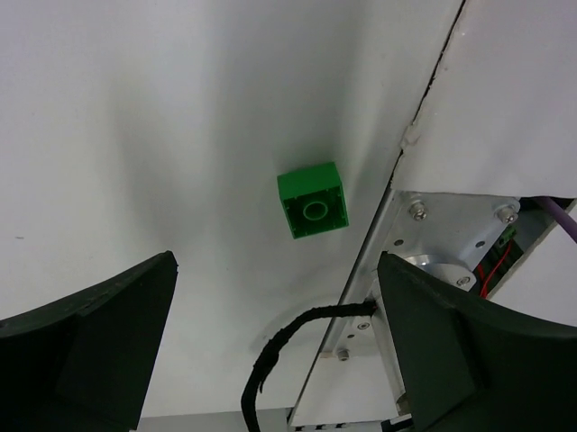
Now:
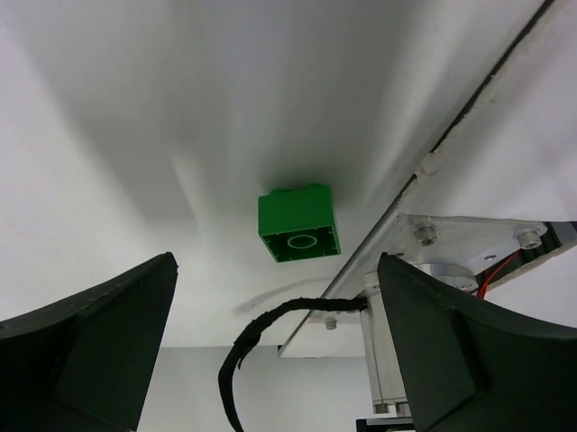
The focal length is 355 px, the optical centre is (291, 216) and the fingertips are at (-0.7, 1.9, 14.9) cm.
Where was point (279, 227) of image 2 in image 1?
[296, 192]
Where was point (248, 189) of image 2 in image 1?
[267, 170]
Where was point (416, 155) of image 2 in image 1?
[400, 130]
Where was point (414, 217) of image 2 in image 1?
[406, 193]
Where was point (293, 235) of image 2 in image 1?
[308, 201]
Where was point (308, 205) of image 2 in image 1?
[318, 173]
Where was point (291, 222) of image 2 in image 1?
[306, 188]
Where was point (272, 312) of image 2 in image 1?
[287, 328]
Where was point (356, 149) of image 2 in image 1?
[353, 125]
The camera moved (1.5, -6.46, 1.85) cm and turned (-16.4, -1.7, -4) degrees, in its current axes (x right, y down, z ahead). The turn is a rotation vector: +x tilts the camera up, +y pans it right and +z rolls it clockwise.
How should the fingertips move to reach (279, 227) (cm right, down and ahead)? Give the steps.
In image 1: (296, 192)
Lens distortion: small
Corrected for the turn = (296, 192) rotated by (16.4, 1.7, 4) degrees = (313, 86)
Disparity in y = 86 - 227 = -141 px
Pixels from centre = 86 - 216 = -130 px
Depth = (focal length * move down - pixels from centre * move ahead) / disparity = (355 * (-6.46) - (-130) * 1.85) / (-141) = (-2293.3 - (-240.5)) / (-141) = -2052.8 / (-141) = 14.6 cm
Right of the camera = (x - centre x) * depth / focal length = (279 - 291) * 14.6 / 355 = -0.5 cm
Down from the camera = (y - centre y) * depth / focal length = (227 - 216) * 14.6 / 355 = 0.5 cm
From the fingertips = (right, down, depth) - fingertips = (-0.5, 0.5, 14.6) - (-0.7, 1.9, 14.9) = (0.2, -1.4, -0.3) cm
If I closed now, would that point be between the fingertips? maybe
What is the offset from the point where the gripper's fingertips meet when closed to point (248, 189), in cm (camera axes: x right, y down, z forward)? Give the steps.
In image 1: (267, 170)
Lens distortion: small
Corrected for the turn = (267, 170) rotated by (16.4, 1.7, 4) degrees = (283, 58)
Disparity in y = 58 - 189 = -131 px
Pixels from centre = 58 - 216 = -158 px
Depth = (focal length * move down - pixels from centre * move ahead) / disparity = (355 * (-6.46) - (-158) * 1.85) / (-131) = (-2293.3 - (-292.3)) / (-131) = -2001 / (-131) = 15.3 cm
Right of the camera = (x - centre x) * depth / focal length = (248 - 291) * 15.3 / 355 = -1.9 cm
Down from the camera = (y - centre y) * depth / focal length = (189 - 216) * 15.3 / 355 = -1.2 cm
From the fingertips = (right, down, depth) - fingertips = (-1.9, -1.2, 15.3) - (-0.7, 1.9, 14.9) = (-1.2, -3.1, 0.4) cm
If I closed now, would that point be between the fingertips? no
